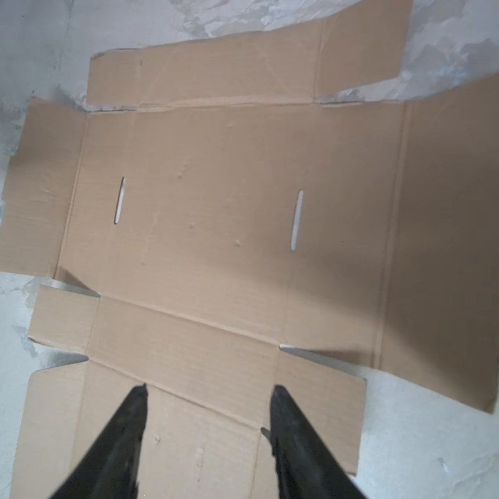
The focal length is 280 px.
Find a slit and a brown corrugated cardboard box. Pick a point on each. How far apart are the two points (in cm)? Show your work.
Slit: pixel (300, 200), depth ≈ 18.6 cm
Brown corrugated cardboard box: pixel (255, 219), depth ≈ 19.6 cm
Gap across the image ≈ 3.0 cm
Depth gap = 19.6 - 18.6 = 1.0 cm
Total distance = sqrt(gap across the image^2 + depth gap^2) = sqrt(3.0^2 + 1.0^2) = 3.2 cm
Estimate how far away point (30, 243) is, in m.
0.265
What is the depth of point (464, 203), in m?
0.154
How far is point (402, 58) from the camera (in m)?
0.174
